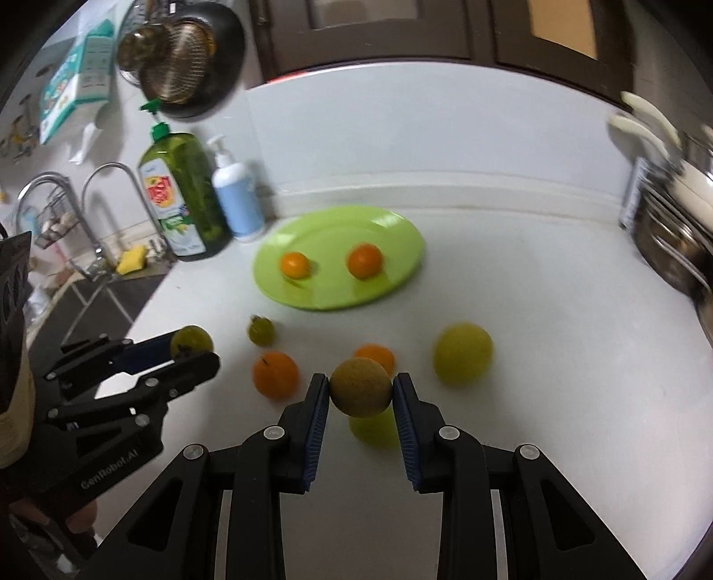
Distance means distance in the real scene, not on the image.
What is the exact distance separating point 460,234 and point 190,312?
401 mm

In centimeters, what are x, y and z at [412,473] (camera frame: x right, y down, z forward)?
(1.6, 5.0, 7.1)

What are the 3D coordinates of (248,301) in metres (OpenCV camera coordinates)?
(-0.139, -0.007, 0.325)

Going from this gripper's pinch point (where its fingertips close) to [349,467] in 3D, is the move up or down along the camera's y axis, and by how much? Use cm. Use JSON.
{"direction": "down", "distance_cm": 8.3}

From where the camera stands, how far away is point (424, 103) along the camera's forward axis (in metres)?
0.320

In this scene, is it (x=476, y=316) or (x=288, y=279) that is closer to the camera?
(x=476, y=316)

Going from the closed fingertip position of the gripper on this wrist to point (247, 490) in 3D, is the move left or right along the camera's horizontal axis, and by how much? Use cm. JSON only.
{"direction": "left", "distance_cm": 2.9}

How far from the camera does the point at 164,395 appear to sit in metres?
0.103

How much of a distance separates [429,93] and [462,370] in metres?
0.382

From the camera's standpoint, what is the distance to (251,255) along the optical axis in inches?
15.81

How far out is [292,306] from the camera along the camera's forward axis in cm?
30.7

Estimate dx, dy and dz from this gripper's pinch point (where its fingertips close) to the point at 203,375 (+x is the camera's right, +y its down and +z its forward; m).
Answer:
(-0.092, 0.003, 0.008)

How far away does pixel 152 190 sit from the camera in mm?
312

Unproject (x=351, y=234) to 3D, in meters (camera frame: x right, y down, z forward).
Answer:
(-0.012, -0.106, 0.389)

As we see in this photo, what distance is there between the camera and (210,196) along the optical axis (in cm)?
37.3

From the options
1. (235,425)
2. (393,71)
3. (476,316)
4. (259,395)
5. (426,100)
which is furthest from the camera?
(426,100)

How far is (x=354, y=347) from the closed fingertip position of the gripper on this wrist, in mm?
129

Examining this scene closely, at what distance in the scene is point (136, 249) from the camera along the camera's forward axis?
19.16 inches

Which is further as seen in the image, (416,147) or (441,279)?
(416,147)

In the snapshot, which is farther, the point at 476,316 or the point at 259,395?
the point at 476,316

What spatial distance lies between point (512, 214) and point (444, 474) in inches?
18.26

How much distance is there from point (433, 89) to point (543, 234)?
28.2cm

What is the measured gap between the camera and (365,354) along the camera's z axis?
219 mm

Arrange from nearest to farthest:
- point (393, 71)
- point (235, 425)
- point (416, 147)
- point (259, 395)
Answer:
point (235, 425) → point (259, 395) → point (393, 71) → point (416, 147)

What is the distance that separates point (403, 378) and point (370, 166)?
1.300 feet

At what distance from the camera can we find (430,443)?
7.4cm

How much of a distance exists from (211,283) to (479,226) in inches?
16.36
